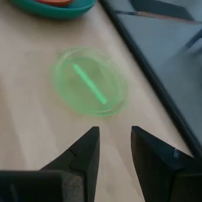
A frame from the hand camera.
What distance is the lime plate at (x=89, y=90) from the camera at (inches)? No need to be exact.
around 13 inches
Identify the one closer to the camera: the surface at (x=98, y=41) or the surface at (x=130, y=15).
the surface at (x=98, y=41)
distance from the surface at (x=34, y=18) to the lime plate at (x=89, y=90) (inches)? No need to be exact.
around 8 inches
